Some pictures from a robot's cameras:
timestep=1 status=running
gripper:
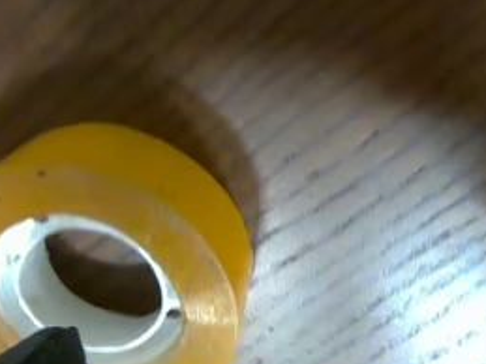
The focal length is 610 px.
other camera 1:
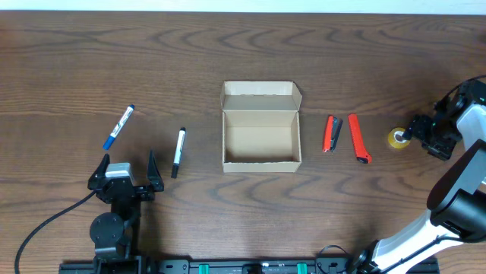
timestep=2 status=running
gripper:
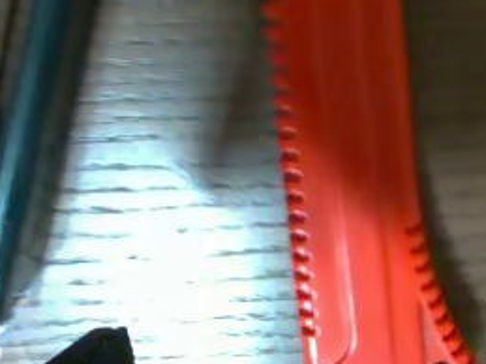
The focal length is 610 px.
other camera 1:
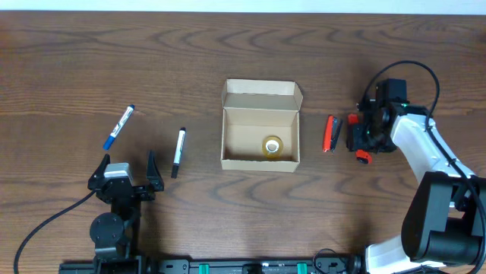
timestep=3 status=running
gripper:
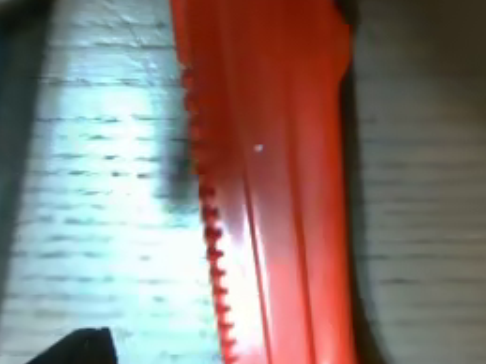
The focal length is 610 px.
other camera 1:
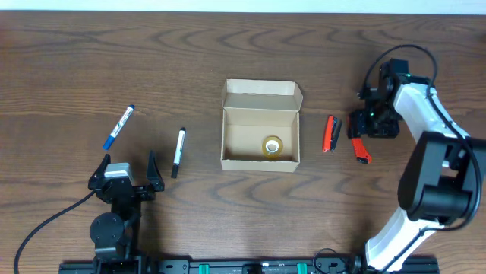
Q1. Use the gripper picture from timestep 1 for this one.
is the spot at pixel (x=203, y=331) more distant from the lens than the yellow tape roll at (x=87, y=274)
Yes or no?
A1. no

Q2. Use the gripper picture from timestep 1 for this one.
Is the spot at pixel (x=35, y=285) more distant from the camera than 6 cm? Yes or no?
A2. yes

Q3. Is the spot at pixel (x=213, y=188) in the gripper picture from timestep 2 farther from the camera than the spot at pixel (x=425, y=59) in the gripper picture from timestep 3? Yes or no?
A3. yes

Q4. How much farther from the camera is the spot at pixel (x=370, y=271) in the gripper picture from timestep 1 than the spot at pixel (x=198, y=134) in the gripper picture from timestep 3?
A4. 2.3 cm

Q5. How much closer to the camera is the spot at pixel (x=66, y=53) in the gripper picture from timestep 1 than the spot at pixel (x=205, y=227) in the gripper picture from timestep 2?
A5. 2.0 cm

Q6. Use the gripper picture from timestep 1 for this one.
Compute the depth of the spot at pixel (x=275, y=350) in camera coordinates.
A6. 13.1 cm

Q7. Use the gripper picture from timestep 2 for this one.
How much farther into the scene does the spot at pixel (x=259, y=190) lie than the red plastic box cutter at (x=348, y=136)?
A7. 2.1 cm

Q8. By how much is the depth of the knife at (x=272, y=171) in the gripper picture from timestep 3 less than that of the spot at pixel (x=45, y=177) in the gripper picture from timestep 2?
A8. 3.5 cm

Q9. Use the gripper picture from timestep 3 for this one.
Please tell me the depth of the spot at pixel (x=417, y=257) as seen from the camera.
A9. 11.6 cm

